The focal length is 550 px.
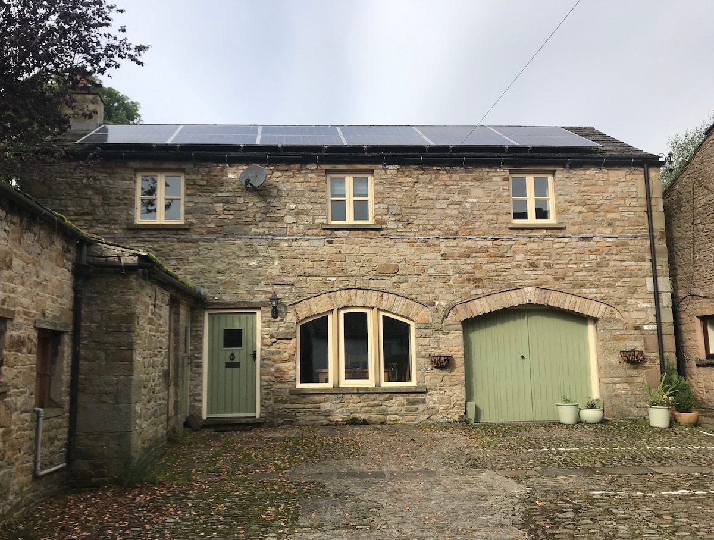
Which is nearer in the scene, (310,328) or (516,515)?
(516,515)

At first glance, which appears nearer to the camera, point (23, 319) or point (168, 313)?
point (23, 319)

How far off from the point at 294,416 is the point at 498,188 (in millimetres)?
6177

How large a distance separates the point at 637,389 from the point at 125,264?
9.74 m

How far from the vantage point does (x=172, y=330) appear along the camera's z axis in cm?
923

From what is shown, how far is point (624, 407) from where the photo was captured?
11.0 metres

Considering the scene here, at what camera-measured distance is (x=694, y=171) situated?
1189cm

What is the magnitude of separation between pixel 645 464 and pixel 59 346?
7.56 metres

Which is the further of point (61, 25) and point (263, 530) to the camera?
point (61, 25)

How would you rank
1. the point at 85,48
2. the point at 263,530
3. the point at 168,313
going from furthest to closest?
the point at 85,48
the point at 168,313
the point at 263,530

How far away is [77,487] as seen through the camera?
6.33m

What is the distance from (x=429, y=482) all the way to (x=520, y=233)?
6.24m

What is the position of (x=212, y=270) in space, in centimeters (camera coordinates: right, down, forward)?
(-282, 2, 1082)

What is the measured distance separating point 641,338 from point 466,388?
3.69 metres

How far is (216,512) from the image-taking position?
5496 millimetres

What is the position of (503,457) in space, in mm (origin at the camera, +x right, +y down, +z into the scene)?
(2113, 2696, 7969)

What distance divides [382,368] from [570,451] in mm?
3826

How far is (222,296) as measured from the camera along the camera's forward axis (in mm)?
10758

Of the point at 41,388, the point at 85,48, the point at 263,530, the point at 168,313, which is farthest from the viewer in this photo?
the point at 85,48

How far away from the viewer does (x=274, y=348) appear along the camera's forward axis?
1069 cm

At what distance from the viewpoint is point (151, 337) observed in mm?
7574

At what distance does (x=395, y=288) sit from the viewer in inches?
433

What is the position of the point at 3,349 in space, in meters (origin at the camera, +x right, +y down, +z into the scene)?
(-3.29, 0.74, 5.14)
